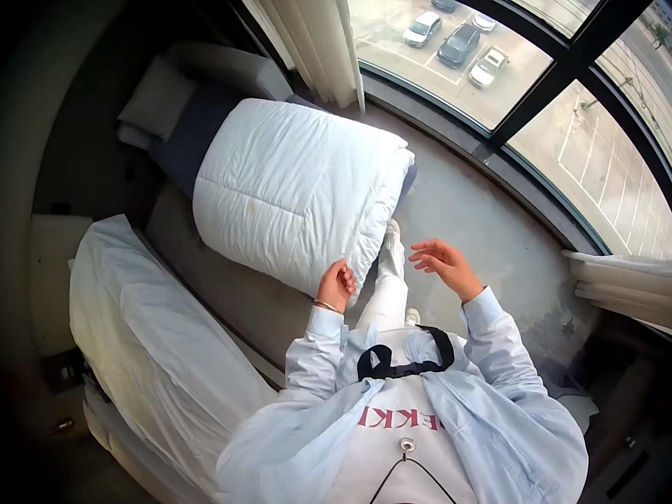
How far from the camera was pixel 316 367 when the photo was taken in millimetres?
421

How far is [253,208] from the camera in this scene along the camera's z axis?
0.79 meters

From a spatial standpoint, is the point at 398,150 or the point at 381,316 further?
the point at 398,150

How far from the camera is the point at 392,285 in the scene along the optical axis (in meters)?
0.87

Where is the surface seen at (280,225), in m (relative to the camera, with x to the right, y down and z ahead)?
(-0.172, -0.080, 0.778)

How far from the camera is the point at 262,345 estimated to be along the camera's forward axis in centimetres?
150.6

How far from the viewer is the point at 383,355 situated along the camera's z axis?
0.47 meters

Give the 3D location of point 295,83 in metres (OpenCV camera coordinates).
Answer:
(-0.283, -1.075, 1.384)

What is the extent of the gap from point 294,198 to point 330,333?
45.2 centimetres

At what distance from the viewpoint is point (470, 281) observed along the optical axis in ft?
1.24

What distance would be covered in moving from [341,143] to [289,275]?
453mm

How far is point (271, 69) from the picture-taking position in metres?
0.85

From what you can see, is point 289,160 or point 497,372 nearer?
point 497,372

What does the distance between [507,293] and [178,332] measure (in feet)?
5.74

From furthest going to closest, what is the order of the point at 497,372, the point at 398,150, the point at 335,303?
the point at 398,150 > the point at 335,303 > the point at 497,372

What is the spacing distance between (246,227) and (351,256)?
0.35m

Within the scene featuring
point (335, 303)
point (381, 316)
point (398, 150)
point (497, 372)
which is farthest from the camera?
point (398, 150)

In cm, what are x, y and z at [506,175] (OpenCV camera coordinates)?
(86.3, -38.8, 105.8)

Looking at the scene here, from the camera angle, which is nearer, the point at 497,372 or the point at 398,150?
the point at 497,372

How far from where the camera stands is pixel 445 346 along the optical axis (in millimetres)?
459

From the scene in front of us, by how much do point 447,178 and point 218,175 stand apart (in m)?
1.09

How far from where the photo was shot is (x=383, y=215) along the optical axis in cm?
75.5

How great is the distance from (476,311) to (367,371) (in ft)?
0.78
